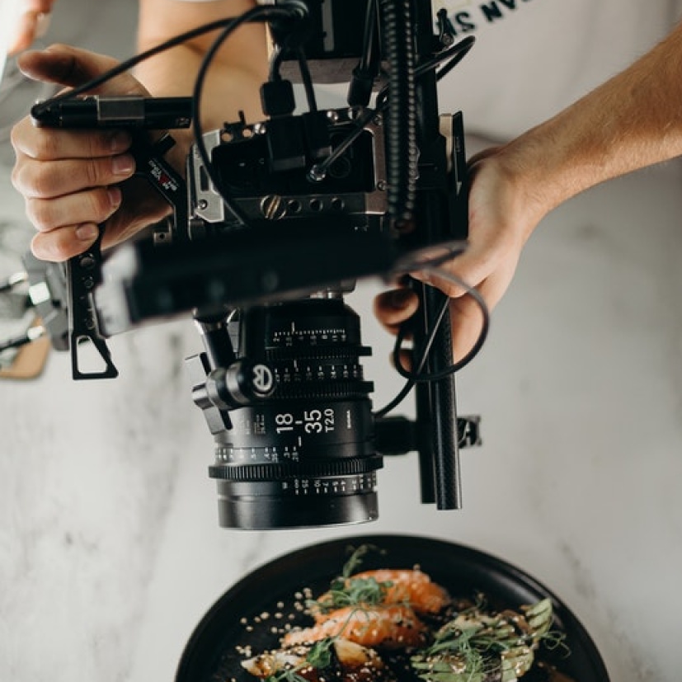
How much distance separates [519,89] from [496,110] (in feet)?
0.15

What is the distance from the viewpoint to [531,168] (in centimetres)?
71

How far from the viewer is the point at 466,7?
902 millimetres

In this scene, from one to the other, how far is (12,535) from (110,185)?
0.51 metres

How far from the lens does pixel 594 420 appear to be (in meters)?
1.05

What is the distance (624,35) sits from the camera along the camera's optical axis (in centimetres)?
96

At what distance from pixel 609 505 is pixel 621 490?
2 cm

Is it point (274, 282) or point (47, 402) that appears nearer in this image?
point (274, 282)

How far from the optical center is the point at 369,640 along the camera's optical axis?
0.87 m

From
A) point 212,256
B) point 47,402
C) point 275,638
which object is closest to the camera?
point 212,256

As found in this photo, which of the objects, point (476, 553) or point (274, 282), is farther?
point (476, 553)

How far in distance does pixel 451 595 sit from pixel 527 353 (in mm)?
323

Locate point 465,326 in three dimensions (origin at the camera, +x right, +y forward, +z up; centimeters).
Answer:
(11, 75, 1)

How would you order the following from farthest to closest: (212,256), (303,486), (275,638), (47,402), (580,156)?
(47,402) → (275,638) → (580,156) → (303,486) → (212,256)

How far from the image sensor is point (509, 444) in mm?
1049

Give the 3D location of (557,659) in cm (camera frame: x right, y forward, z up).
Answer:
(21, 85, -30)

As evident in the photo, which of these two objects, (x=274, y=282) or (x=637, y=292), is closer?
(x=274, y=282)

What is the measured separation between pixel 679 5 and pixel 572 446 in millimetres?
498

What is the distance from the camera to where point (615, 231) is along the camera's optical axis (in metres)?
1.13

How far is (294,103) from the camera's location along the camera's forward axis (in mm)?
520

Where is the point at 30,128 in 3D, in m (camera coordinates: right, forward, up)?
(-0.22, 0.61, 0.15)

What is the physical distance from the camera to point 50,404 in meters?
1.05

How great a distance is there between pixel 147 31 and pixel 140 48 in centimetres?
3
